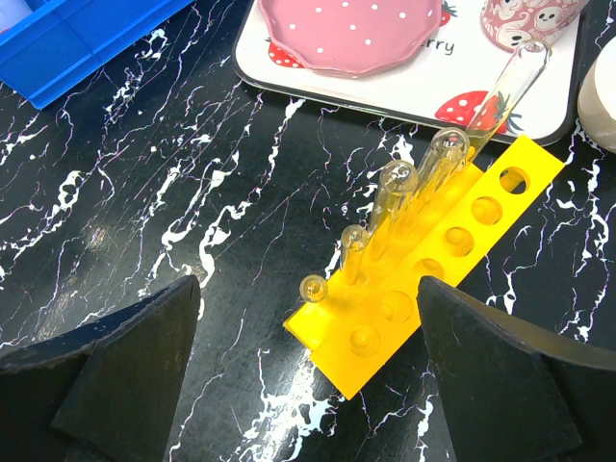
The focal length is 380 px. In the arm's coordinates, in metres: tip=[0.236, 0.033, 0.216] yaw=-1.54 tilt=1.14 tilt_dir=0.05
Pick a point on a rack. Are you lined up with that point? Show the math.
Rack: pixel (481, 241)
Spot straight below the gripper: (321, 315)
Gap right in the image ≈ 0.114 m
Gap up in the image ≈ 0.043 m
Image right, in the arm's axes = (cos(yaw), sin(yaw)) = (cos(-1.54), sin(-1.54)) = (0.031, -1.000)
Image up, in the arm's axes = (-sin(yaw), cos(yaw)) = (1.000, 0.031)
Move = gap right × image right + gap up × image up = 0.114 × (0.031, -1.000) + 0.043 × (1.000, 0.031) = (0.047, -0.113) m
Target = tip + move = (0.236, 0.033) + (0.047, -0.113) = (0.283, -0.080) m
Distance to move = √(0.047² + (-0.113)²) = 0.122 m
Lined up (within 0.02 m)? 0.122 ≥ 0.02, so no
